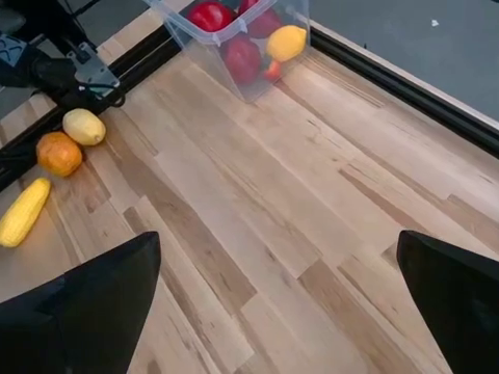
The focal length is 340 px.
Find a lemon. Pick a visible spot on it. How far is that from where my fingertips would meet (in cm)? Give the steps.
Where the fingertips would meet: pixel (286, 245), depth ≈ 10.9 cm
Lemon: pixel (285, 46), depth ≈ 50.1 cm
Forward = object depth − fingertip depth = 50.1 − 10.9 = 39.2 cm
Right of the fingertips ≈ 3.6 cm
Down from the fingertips ≈ -22.9 cm
Distance = √(forward² + right² + down²) = √(39.2² + 3.6² + (-22.9)²) = 45.5 cm
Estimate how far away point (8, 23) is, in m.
0.751
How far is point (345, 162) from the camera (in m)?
0.450
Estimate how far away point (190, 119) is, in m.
0.559
